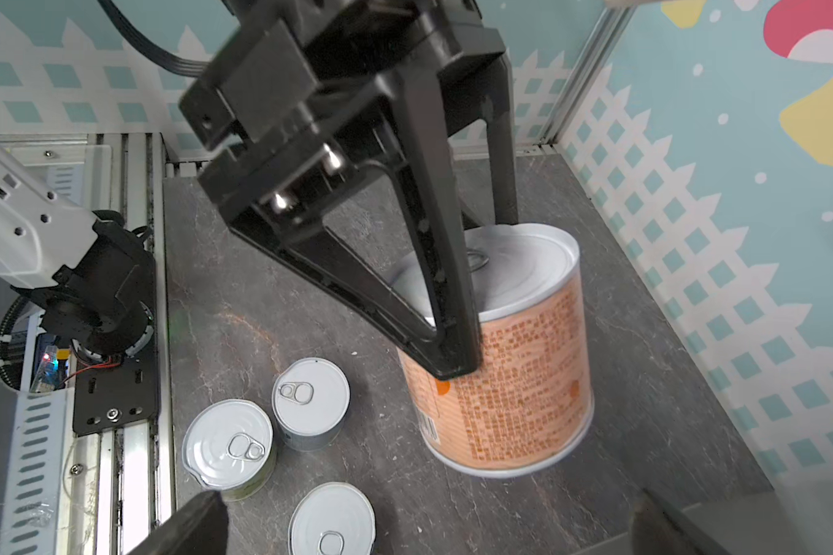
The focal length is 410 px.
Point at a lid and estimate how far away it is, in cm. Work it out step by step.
Pixel: (333, 521)
Edge pixels: (289, 534), (374, 534)
Span in pixels = 374 - 289 = 85 px
Real span ≈ 7.3 cm
Depth = focal length × real span / span in pixels = 410 × 7.3 / 85 = 35.2 cm
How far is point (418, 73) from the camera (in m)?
0.092
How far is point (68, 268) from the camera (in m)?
0.319
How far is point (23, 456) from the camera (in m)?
0.382
